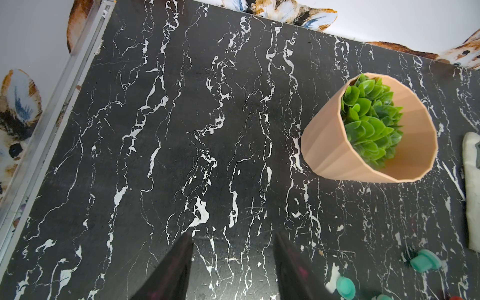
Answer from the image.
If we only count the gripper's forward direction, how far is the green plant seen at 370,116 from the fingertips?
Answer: About 13 centimeters.
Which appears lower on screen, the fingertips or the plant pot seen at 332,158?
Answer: The fingertips.
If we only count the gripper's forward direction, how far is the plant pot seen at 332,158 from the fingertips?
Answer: About 13 centimeters.
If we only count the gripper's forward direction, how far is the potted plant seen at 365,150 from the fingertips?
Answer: About 12 centimeters.
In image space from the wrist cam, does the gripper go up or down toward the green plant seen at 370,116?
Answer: Up.
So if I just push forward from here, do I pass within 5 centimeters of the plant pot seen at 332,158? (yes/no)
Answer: No.
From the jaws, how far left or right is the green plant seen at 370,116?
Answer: Right by 16 centimeters.
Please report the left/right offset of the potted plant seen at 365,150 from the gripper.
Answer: Right by 16 centimeters.
